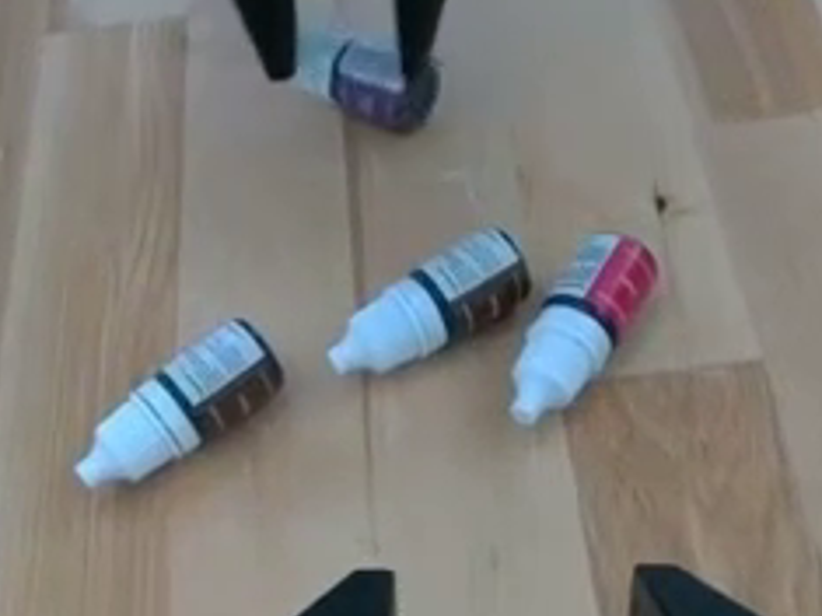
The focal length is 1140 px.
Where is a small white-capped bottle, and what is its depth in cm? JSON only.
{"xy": [466, 288], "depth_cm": 25.1}
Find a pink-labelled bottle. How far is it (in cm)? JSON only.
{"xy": [606, 281], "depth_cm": 24.7}
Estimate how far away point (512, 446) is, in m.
0.248
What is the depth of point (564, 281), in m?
0.249
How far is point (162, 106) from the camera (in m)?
0.315
